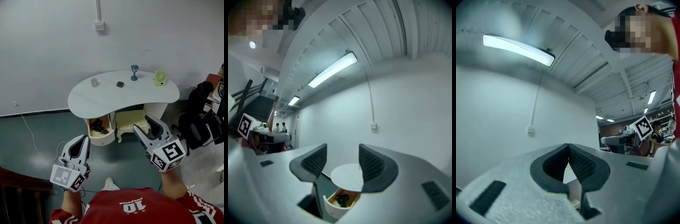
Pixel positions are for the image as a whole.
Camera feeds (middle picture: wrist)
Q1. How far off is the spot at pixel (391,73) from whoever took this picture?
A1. 0.897 meters

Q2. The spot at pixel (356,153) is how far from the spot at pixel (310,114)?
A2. 2.037 meters

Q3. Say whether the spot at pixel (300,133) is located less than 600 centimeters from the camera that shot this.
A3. yes

